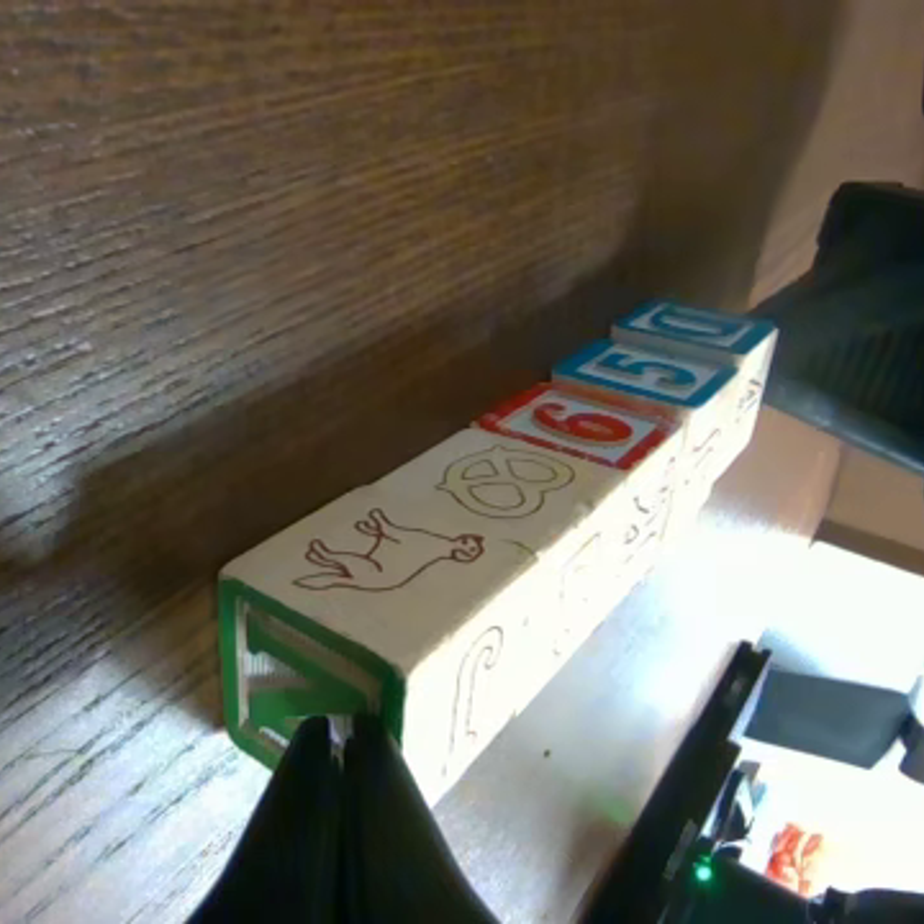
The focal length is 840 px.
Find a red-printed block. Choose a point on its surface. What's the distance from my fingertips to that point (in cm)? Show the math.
Where the fingertips would meet: at (339, 758), depth: about 9.5 cm
Red-printed block: at (607, 435), depth: about 14.2 cm
Ahead = object depth - fingertip depth = 14.2 - 9.5 = 4.7 cm
Right of the fingertips: about 4.5 cm
Down from the fingertips: about -3.9 cm
Distance = sqrt(ahead^2 + right^2 + down^2) = sqrt(4.7^2 + 4.5^2 + (-3.9)^2) = 7.6 cm
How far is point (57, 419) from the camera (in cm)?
8.1
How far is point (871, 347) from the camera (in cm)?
21.1
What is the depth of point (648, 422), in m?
0.15
